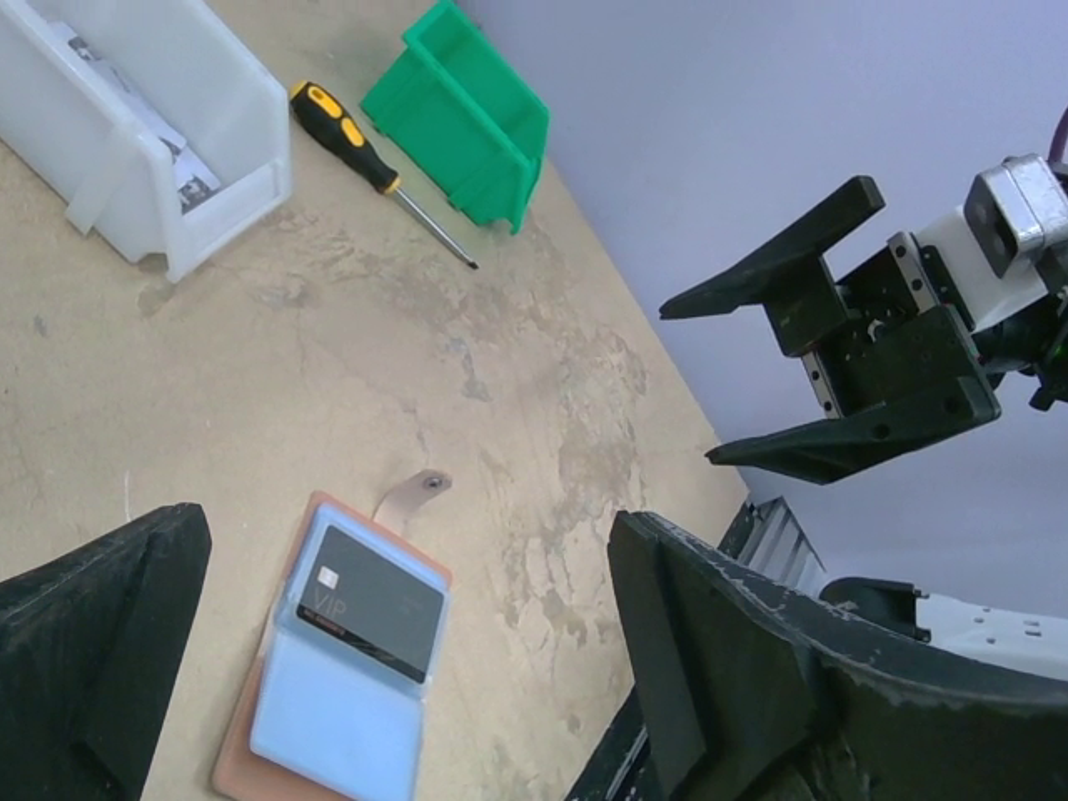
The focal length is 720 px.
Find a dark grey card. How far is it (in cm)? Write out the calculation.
Position in the image: (367, 601)
Endpoints: (353, 646), (396, 565)
Span in the image = sqrt((396 - 353)^2 + (646 - 565)^2) = 92 px
Actual span ≈ 5.1 cm
Depth = focal length * actual span / span in the image = 720 * 5.1 / 92 = 39.9 cm
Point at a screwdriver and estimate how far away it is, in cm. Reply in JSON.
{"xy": [317, 109], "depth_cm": 52.6}
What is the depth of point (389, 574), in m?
0.40
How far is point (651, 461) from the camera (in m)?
0.69
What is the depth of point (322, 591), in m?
0.37
